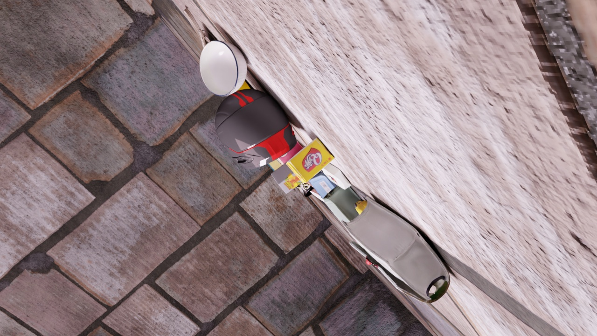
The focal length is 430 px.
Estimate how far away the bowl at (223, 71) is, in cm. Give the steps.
Edges: (222, 41), (222, 96)
Real size ~ 12.1 cm
Size in the image = 96 - 41 = 55 px
Distance = focal length * real size / size in the image = 430 * 12.1 / 55 = 94.6 cm
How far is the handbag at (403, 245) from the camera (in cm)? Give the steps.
Edges: (358, 214), (442, 295)
Real size ~ 22.0 cm
Size in the image = sqrt((442 - 358)**2 + (295 - 214)**2) = 117 px
Distance = focal length * real size / size in the image = 430 * 22.0 / 117 = 80.9 cm
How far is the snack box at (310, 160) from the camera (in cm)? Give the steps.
Edges: (294, 173), (325, 146)
Real size ~ 9.2 cm
Size in the image = sqrt((325 - 294)**2 + (173 - 146)**2) = 41 px
Distance = focal length * real size / size in the image = 430 * 9.2 / 41 = 96.5 cm
